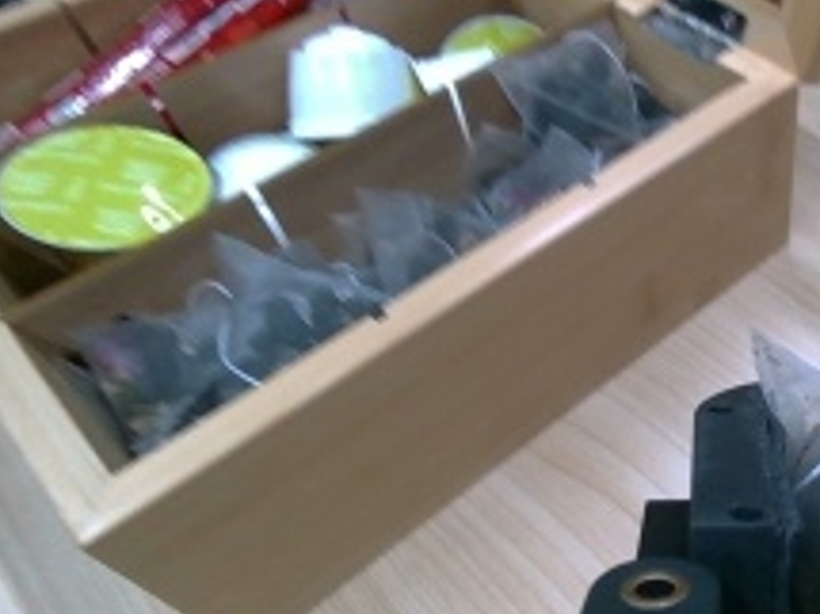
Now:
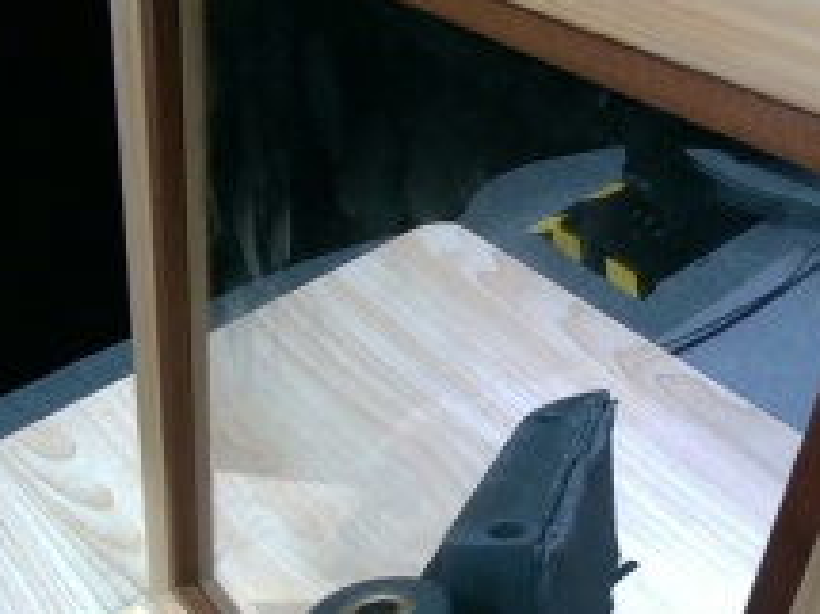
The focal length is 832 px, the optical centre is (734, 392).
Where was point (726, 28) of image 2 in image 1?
out of view
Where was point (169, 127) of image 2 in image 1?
out of view
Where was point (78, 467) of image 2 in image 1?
out of view
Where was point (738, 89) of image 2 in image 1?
out of view
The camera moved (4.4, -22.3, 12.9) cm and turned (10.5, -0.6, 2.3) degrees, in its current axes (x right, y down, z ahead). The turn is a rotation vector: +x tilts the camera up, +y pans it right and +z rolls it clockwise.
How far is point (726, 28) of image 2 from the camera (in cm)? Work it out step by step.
Same point in image 1: out of view, so can't triangulate
Estimated depth ≈ 7.3 cm
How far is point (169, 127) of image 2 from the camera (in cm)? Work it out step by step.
Same point in image 1: out of view, so can't triangulate
Estimated depth ≈ 18.9 cm
